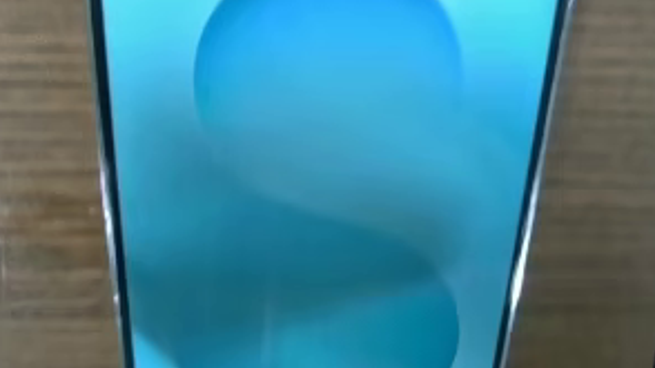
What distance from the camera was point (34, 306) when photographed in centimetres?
13.7

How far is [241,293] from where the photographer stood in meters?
0.13

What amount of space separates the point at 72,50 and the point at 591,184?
0.309 feet

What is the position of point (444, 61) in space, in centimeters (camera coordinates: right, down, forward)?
(1.8, -1.9, 11.2)

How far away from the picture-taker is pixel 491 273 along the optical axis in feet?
0.43

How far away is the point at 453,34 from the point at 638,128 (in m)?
0.04

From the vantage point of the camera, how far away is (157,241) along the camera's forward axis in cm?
12.3

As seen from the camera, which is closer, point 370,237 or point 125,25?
point 125,25

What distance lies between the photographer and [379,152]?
0.12 metres

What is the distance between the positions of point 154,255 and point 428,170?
4.8 centimetres

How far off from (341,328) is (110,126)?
0.180 feet

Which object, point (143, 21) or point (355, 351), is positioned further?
point (355, 351)

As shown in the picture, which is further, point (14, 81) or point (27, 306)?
point (27, 306)

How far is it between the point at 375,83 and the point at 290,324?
4.8 cm

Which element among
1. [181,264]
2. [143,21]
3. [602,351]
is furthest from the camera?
[602,351]

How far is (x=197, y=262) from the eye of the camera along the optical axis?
0.410 ft

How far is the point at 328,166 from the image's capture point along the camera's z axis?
0.389 feet

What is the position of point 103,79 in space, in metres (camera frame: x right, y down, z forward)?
(-0.034, -0.016, 0.110)

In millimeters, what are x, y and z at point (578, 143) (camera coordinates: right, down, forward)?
(45, -7, 129)

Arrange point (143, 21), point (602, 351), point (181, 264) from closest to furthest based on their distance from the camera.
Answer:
1. point (143, 21)
2. point (181, 264)
3. point (602, 351)

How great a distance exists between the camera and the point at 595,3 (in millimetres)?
117

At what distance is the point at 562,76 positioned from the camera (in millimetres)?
123
